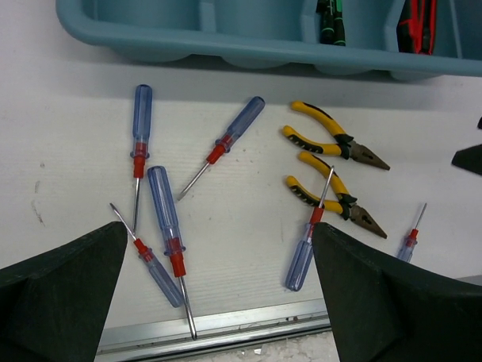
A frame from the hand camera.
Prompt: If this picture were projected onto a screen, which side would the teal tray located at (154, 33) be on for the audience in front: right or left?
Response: left

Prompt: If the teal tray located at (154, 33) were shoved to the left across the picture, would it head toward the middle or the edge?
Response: the edge

